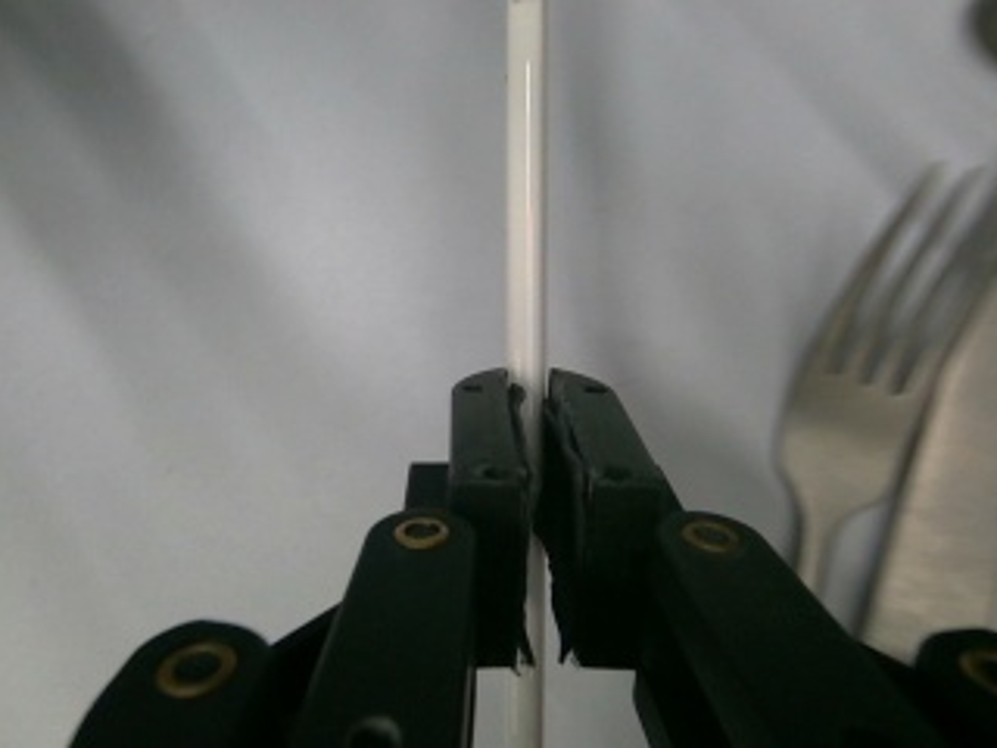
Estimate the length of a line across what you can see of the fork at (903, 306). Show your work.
Physical size ≈ 7.8 cm
Edges: (798, 536), (963, 176)
Size in pixels = √((963 - 798)² + (536 - 176)²) = 396 px
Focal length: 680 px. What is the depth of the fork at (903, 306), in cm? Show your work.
Depth = focal length · physical size / size in pixels = 680 · 7.8 / 396 = 13.4 cm
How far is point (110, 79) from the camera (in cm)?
16.1
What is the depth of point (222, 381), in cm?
14.9
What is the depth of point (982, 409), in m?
0.125
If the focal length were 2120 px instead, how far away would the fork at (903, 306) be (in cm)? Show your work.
Depth = focal length · physical size / size in pixels = 2120 · 7.8 / 396 = 41.8 cm
